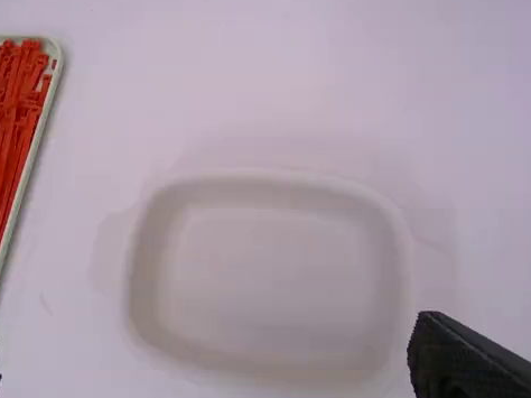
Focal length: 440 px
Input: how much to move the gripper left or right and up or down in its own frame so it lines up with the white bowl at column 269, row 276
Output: 48 millimetres right and 133 millimetres down
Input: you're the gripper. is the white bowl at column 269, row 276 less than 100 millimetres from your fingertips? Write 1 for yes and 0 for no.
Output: 0
